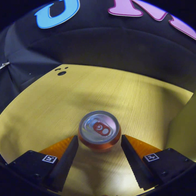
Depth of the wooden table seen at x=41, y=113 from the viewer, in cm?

About 25.5 cm from the camera.

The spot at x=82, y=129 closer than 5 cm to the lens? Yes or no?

no

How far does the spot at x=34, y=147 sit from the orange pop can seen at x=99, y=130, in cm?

About 23.0 cm.

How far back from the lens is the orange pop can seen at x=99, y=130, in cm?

I'd say 9.6 cm.

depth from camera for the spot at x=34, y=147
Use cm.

The spot at x=34, y=147 sits about 16.3 cm away.

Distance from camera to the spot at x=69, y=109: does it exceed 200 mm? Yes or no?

yes

